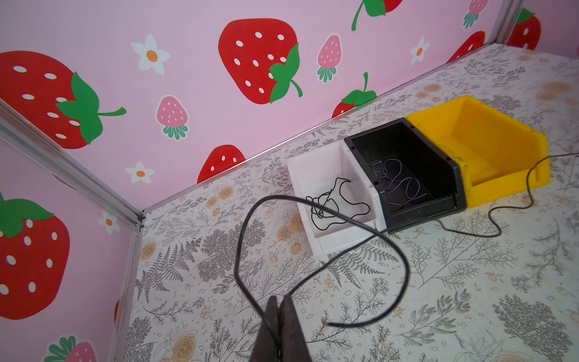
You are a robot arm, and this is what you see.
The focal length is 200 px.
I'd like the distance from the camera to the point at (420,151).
I'd say 35.9 cm.
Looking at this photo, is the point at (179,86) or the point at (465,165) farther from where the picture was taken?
Probably the point at (179,86).
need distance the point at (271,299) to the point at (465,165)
About 34.4 cm, straight-line.
